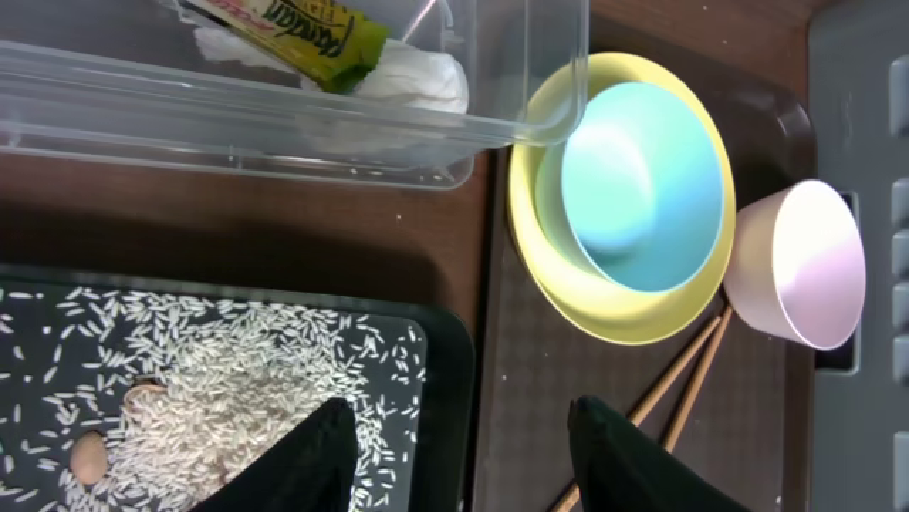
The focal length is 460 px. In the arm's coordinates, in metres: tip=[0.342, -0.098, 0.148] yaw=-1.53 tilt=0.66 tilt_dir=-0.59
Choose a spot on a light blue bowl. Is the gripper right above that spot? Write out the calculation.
Light blue bowl: pixel (642, 171)
Going straight down, the gripper lands at: (330, 339)
Gap right in the image ≈ 0.204 m
Gap up in the image ≈ 0.106 m
Image right, in the arm's axes = (cos(yaw), sin(yaw)) = (cos(-1.53), sin(-1.53)) = (0.041, -0.999)
Image up, in the arm's axes = (-sin(yaw), cos(yaw)) = (0.999, 0.041)
Move = gap right × image right + gap up × image up = 0.204 × (0.041, -0.999) + 0.106 × (0.999, 0.041) = (0.114, -0.199) m
Goal = tip + move = (0.342, -0.098) + (0.114, -0.199) = (0.456, -0.297) m
Length of the move = √(0.114² + (-0.199)²) = 0.229 m
Lined up (within 0.02 m)? 0.229 ≥ 0.02, so no
